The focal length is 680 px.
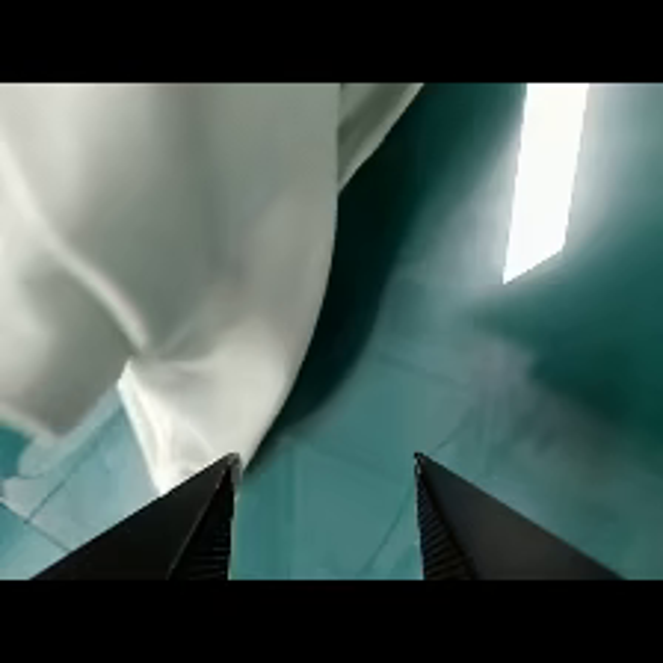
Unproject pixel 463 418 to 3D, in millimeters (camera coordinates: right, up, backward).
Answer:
(46, -13, -179)

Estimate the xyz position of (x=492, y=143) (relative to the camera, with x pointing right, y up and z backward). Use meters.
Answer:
(0.044, 0.049, -0.147)

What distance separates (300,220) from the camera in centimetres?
16.3

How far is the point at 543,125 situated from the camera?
0.139 metres

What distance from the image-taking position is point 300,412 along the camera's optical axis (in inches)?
8.49

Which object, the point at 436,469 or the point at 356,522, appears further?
the point at 356,522

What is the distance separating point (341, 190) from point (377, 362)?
0.048m

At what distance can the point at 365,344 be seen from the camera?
7.43 inches

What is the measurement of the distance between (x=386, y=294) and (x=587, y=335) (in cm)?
5.1

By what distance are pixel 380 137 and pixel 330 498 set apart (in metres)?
0.118

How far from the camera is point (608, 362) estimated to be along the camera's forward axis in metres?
0.149

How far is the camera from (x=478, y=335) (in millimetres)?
166

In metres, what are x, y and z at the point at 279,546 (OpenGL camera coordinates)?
(-0.003, -0.066, -0.252)

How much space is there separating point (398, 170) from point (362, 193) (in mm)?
12

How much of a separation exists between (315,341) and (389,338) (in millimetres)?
25

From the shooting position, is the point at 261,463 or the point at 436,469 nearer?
the point at 436,469

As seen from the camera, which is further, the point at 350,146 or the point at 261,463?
the point at 261,463

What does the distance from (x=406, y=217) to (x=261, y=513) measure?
0.130m

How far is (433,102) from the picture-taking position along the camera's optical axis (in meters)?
0.151

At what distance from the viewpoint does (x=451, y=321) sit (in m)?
0.169

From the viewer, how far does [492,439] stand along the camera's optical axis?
0.175m
